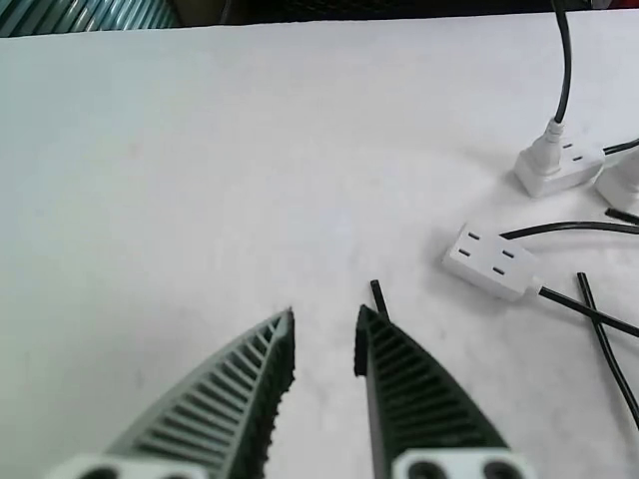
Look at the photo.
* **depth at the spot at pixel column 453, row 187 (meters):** 0.281
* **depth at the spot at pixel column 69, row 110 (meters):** 0.350
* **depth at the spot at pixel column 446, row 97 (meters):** 0.311
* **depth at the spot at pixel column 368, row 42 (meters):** 0.344
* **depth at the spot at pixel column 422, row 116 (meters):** 0.307
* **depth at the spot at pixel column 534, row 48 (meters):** 0.322
